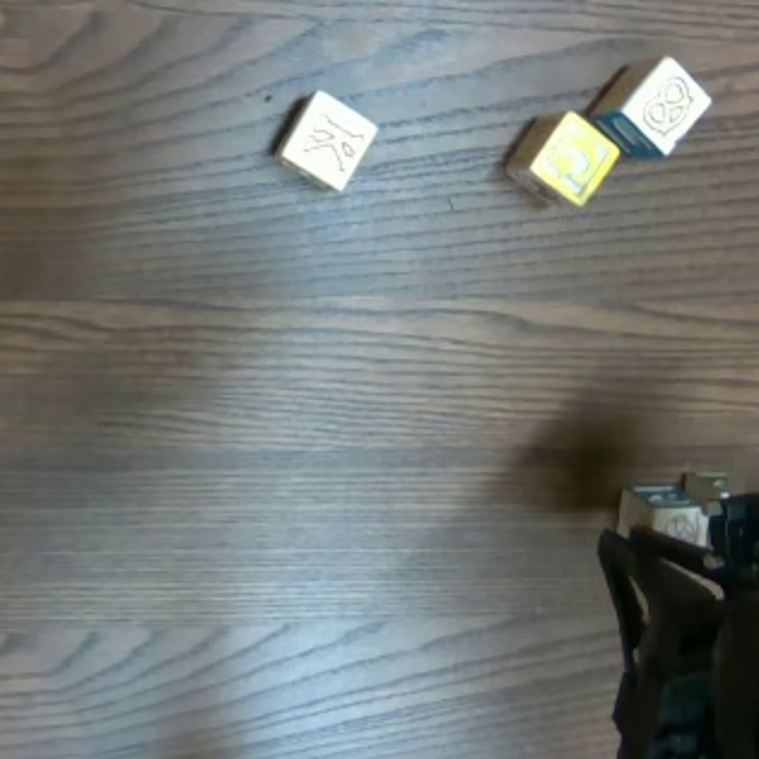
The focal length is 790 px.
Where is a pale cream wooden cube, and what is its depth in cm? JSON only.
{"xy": [326, 145], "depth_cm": 31.5}
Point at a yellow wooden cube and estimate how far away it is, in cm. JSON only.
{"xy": [562, 160], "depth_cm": 32.7}
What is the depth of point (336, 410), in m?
0.370
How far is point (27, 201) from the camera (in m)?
0.333
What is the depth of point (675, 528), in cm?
36.6
